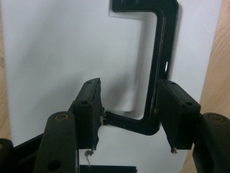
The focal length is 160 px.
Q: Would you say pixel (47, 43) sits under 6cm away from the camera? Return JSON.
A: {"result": false}
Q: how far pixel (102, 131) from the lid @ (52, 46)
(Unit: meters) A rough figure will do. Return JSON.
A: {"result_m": 0.09}
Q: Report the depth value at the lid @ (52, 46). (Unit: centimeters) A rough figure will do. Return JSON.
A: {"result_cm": 13}
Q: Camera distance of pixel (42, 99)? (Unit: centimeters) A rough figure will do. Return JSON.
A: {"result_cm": 14}
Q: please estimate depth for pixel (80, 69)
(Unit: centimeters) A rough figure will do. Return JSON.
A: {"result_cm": 13}
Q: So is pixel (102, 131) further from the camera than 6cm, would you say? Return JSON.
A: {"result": true}
